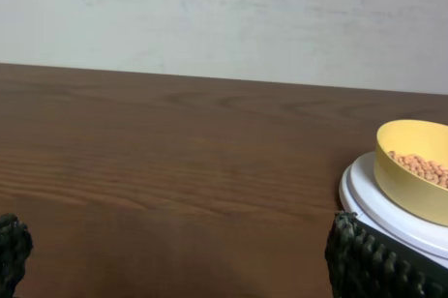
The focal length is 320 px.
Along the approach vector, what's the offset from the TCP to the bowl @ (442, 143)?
21.0 cm
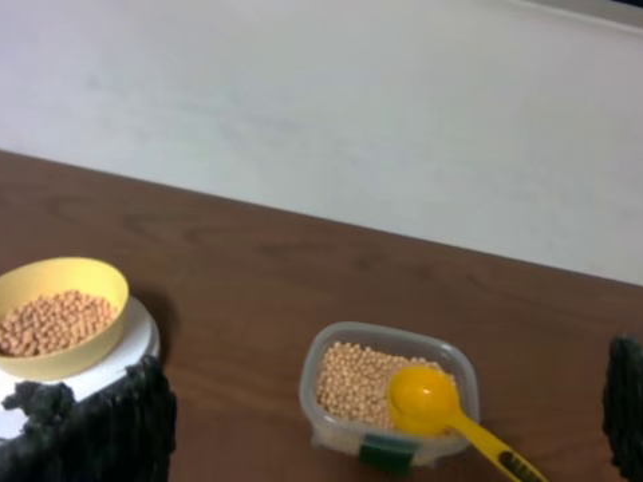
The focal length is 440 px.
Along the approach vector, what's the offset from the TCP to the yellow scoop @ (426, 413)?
20.9 cm
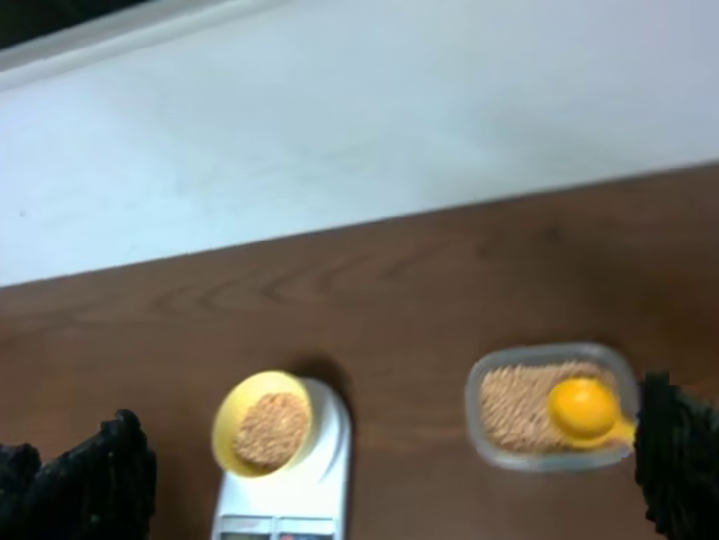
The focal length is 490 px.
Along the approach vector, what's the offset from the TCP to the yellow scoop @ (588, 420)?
29.8 cm
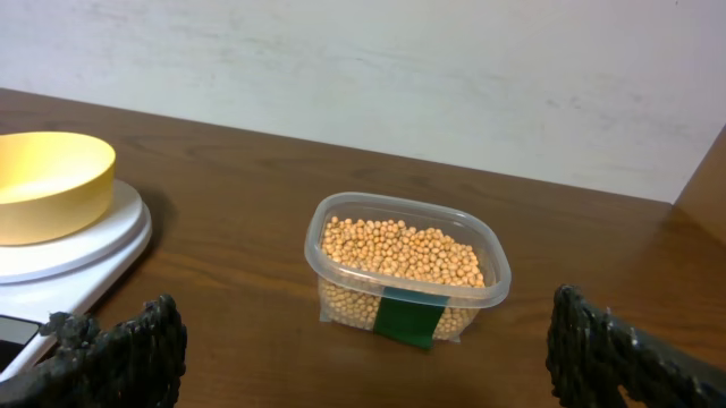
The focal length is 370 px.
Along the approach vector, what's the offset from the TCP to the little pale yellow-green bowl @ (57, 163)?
23.5 cm
